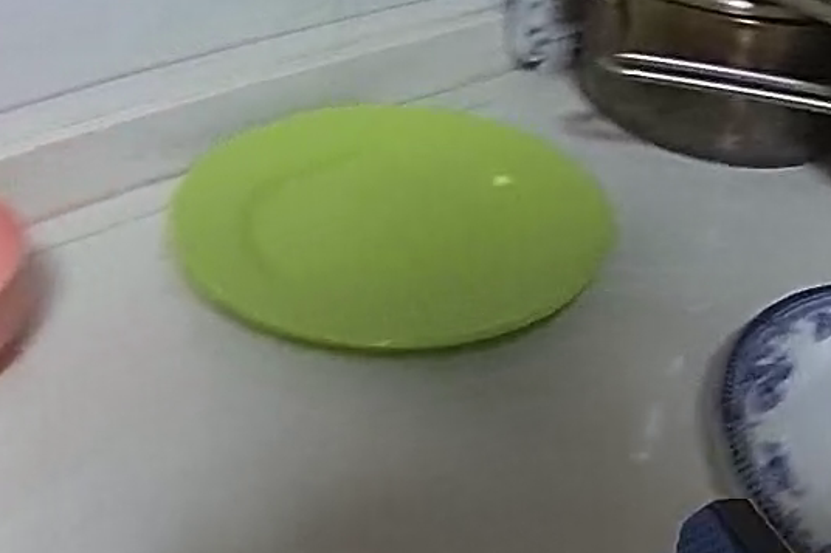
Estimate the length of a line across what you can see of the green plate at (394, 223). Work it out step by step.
Physical size ≈ 22.1 cm
Edges: (166, 230), (614, 230)
Size in pixels = 614 - 166 = 448 px
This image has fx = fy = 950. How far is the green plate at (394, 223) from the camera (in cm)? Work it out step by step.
Depth = focal length × physical size / size in pixels = 950 × 22.1 / 448 = 46.9 cm
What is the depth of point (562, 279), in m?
0.428
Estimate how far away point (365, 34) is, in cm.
58.9
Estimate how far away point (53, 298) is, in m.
0.452
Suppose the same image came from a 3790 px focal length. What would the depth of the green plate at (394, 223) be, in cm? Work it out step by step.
Depth = focal length × physical size / size in pixels = 3790 × 22.1 / 448 = 187.0 cm
